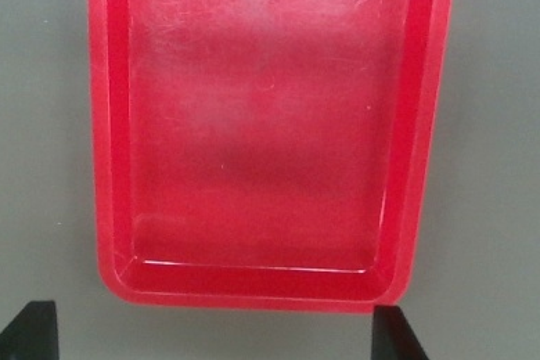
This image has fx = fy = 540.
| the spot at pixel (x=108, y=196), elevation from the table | 1.2 in |
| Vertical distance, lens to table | 16.8 in |
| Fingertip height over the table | 11.3 in |
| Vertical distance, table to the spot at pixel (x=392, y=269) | 1.0 in |
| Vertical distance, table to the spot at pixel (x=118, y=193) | 0.8 in |
